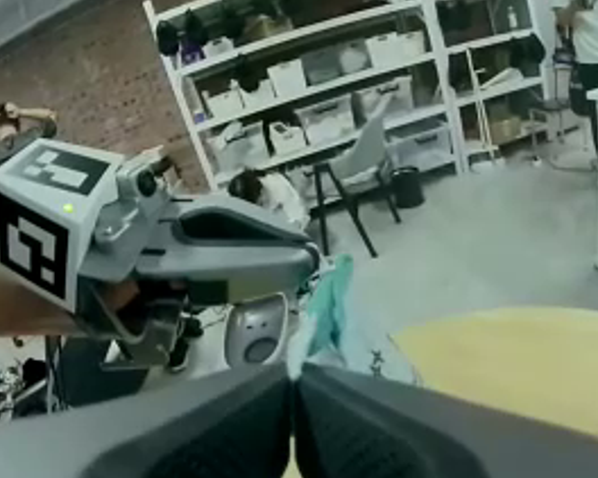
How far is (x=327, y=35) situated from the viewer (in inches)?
101.70

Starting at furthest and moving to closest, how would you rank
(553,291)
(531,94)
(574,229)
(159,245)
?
(531,94) → (574,229) → (553,291) → (159,245)

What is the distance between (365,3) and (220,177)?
1.953 m

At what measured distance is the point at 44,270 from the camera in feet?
0.546

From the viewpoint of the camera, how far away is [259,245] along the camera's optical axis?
20.4 cm

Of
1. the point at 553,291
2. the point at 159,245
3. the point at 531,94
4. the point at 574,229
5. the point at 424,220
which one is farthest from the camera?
the point at 531,94

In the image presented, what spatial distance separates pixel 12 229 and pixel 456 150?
9.556 ft

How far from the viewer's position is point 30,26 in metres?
2.347

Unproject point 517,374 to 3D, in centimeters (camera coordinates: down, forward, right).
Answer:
(16.9, 36.5, 26.1)

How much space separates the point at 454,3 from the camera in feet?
6.964

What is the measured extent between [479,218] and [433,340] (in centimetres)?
190.9

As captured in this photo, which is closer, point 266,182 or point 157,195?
point 157,195

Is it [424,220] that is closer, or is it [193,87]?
[424,220]

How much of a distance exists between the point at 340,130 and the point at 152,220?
244.6 cm

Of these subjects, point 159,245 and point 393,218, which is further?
point 393,218

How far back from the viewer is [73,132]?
9.537 ft

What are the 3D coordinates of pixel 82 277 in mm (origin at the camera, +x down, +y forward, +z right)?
(23, 164, -114)

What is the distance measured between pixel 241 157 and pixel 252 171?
1.885 ft

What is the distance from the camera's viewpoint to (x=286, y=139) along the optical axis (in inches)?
99.44

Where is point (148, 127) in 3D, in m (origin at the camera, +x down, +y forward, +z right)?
(-1.034, 2.965, -1.438)

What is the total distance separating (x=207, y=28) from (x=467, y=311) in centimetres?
250.0

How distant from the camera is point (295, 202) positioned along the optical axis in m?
2.191

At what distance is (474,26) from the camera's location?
8.705 feet
